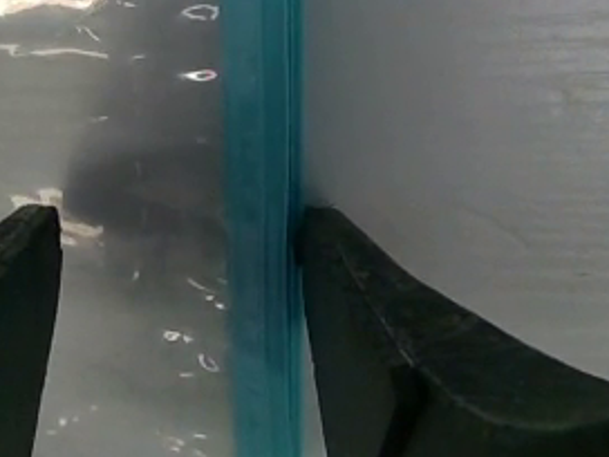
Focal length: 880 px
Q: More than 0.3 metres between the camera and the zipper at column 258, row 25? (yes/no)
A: No
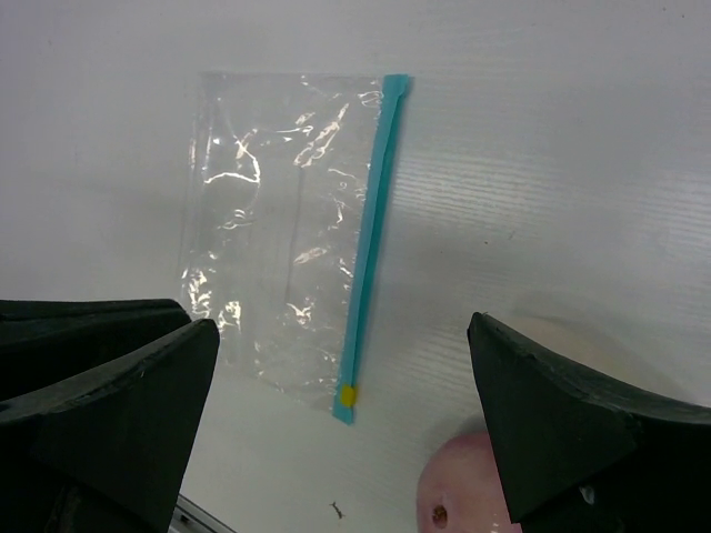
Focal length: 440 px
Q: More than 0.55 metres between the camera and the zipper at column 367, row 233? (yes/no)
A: No
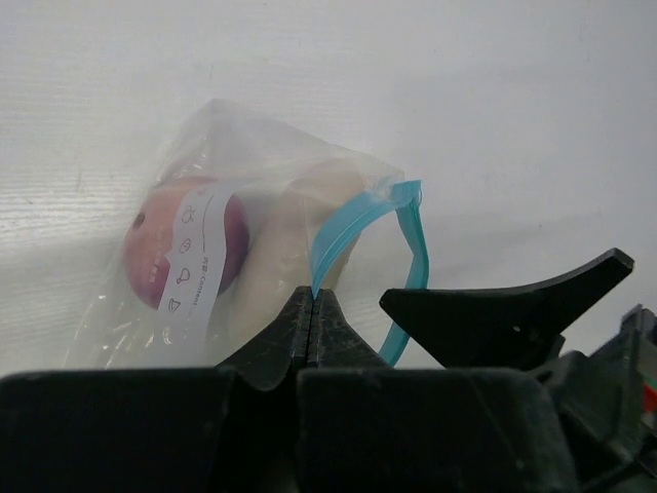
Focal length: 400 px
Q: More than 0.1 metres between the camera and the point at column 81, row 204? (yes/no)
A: Yes
